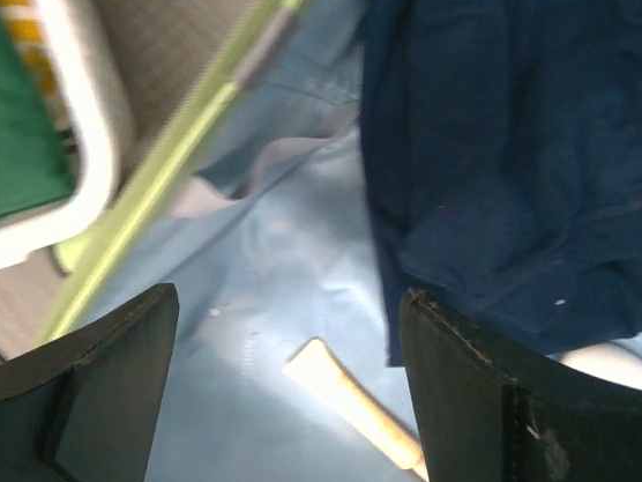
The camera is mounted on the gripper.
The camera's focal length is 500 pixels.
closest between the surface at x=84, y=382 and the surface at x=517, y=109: the surface at x=84, y=382
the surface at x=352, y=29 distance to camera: 23.0 cm
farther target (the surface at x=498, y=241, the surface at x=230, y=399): the surface at x=230, y=399
